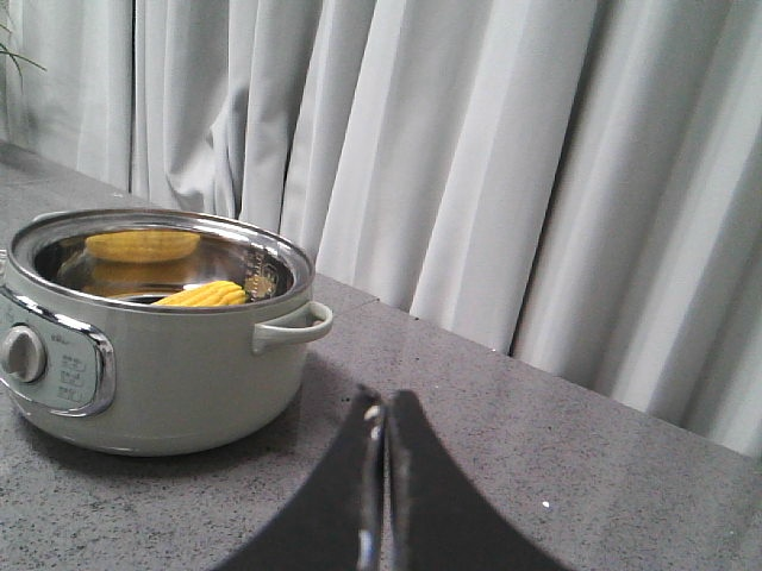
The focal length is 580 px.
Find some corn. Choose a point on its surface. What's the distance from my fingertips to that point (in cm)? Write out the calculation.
Where the fingertips would meet: pixel (389, 431), depth ≈ 11.7 cm
Corn: pixel (218, 292), depth ≈ 54.7 cm
Forward = object depth - fingertip depth = 54.7 - 11.7 = 43.0 cm
Right of the fingertips ≈ -15.8 cm
Down from the fingertips ≈ -1.4 cm
Straight-line distance = √(forward² + right² + down²) = √(43.0² + (-15.8)² + (-1.4)²) = 45.8 cm
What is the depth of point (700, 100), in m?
0.623
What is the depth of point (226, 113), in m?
0.946
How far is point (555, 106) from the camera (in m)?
0.659
